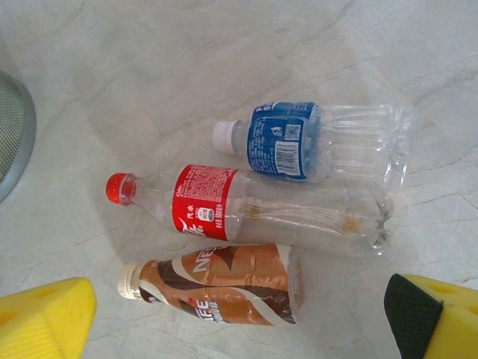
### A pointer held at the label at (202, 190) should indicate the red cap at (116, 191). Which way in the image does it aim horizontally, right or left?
left

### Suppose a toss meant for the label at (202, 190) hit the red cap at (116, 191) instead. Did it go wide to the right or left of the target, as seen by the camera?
left

